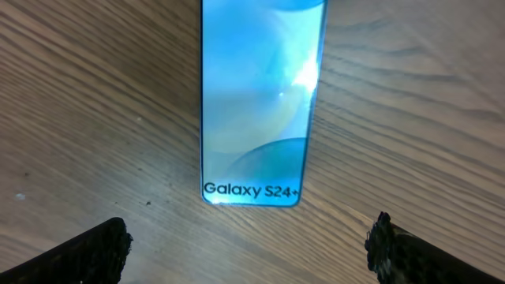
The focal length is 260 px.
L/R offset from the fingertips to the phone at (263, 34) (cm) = 0.7 right
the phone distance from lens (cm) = 15.4
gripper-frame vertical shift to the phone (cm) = 6.3 up
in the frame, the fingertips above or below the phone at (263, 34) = below
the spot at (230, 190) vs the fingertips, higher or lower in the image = higher
